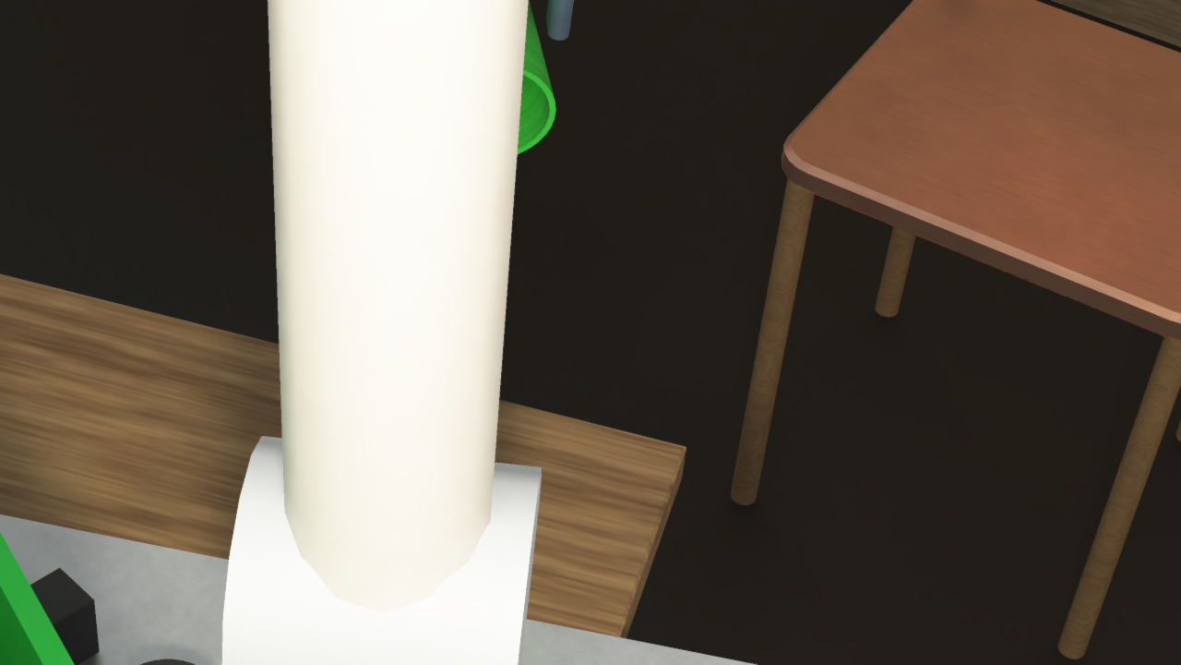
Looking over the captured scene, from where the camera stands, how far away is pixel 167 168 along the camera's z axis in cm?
269.8

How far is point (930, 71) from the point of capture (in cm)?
217.4

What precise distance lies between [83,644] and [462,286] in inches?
16.16

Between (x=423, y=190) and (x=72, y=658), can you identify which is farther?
(x=72, y=658)

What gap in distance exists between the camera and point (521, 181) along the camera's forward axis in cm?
274.0

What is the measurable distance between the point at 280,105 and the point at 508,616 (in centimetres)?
25.2

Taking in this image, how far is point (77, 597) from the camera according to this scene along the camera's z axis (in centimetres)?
105.0

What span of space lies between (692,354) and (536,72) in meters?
1.502

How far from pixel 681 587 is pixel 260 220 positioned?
0.746 m

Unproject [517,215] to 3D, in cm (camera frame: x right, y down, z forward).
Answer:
(-9.1, -14.4, 268.7)

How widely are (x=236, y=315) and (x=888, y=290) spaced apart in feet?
2.508

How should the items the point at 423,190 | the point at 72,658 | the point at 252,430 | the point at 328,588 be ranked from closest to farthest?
the point at 423,190 → the point at 328,588 → the point at 72,658 → the point at 252,430

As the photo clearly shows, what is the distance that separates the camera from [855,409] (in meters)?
2.473

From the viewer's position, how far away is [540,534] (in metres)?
1.163

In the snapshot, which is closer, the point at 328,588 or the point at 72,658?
the point at 328,588

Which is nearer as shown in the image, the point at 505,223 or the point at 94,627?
the point at 505,223

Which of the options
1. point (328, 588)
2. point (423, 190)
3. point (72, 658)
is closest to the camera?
point (423, 190)

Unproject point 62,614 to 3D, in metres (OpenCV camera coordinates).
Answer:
(-0.253, 0.135, 1.041)

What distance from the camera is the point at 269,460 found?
0.890 meters

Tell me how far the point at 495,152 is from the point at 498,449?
1.672 ft

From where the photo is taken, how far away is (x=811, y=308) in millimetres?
2600

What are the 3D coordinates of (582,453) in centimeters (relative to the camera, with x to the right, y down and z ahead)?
(-0.4, 6.8, 121.1)

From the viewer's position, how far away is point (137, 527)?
1.141m
